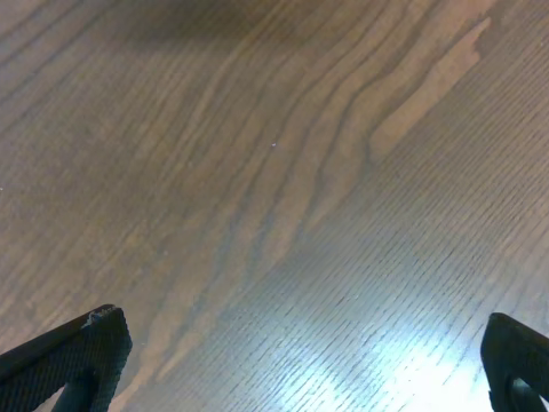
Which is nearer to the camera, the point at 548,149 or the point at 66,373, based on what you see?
the point at 66,373

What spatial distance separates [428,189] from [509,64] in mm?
103

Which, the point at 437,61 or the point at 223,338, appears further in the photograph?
the point at 223,338

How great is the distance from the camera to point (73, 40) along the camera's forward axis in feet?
0.856

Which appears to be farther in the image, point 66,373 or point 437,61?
point 437,61

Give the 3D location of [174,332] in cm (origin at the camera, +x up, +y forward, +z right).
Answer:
(-9.3, 27.8, -7.3)

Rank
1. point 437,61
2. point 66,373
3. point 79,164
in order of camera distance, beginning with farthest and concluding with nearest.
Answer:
1. point 79,164
2. point 437,61
3. point 66,373

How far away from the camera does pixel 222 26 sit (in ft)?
0.835

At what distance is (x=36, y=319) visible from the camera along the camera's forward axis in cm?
28.2

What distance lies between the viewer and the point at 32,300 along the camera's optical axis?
0.281 meters

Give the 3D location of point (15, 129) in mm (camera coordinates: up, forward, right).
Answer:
(53, 269, -180)

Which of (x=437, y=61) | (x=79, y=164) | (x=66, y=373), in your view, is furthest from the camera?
(x=79, y=164)

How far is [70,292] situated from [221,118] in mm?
167

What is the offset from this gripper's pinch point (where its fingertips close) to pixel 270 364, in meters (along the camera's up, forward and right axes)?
(-0.083, 0.181, -0.009)

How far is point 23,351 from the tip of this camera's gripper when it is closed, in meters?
0.059

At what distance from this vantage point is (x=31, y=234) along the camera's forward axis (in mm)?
276

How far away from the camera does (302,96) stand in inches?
10.07

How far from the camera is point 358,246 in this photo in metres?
0.264

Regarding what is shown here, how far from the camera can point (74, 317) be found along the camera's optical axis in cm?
28.1

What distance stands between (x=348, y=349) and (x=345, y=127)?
162 millimetres

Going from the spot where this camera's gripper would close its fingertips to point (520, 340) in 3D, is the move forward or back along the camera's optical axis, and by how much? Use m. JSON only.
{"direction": "back", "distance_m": 0.024}

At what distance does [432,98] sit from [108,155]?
231mm

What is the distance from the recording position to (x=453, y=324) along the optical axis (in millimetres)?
265

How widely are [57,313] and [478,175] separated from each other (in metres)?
0.321

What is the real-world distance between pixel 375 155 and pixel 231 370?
0.190 metres

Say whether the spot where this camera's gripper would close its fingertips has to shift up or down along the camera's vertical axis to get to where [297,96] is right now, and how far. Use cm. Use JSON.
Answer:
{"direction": "up", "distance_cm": 11.0}

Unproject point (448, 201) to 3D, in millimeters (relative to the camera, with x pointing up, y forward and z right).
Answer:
(3, 257, 125)
